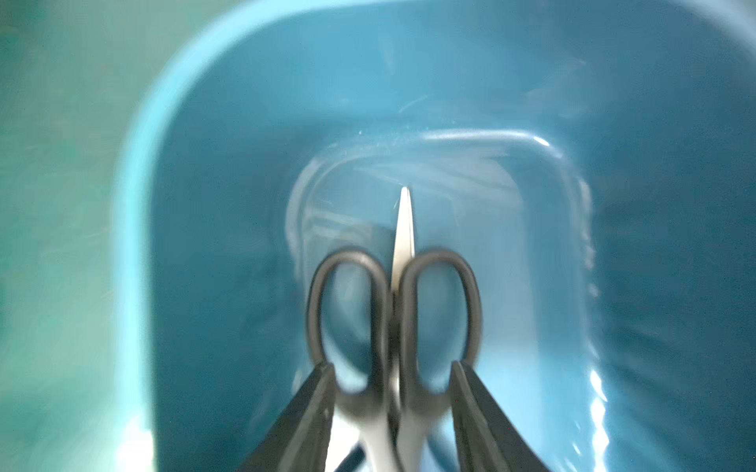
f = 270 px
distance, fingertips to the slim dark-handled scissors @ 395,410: 2.1 centimetres
